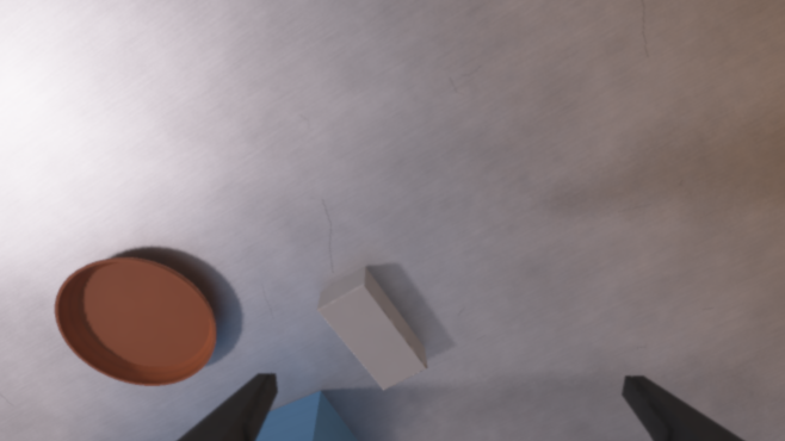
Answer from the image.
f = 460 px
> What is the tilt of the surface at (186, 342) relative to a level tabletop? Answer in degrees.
approx. 0 deg
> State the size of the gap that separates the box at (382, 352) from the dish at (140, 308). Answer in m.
approx. 0.053 meters
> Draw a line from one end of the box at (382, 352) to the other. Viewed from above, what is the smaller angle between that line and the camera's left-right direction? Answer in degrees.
approx. 58 deg
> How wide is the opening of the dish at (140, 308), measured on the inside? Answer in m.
approx. 0.072 meters
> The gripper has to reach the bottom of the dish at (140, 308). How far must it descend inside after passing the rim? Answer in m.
approx. 0.009 meters
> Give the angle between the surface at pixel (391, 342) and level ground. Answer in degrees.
approx. 0 deg
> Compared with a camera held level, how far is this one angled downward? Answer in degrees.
approx. 69 deg
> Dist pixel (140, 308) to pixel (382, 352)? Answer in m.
approx. 0.124 meters
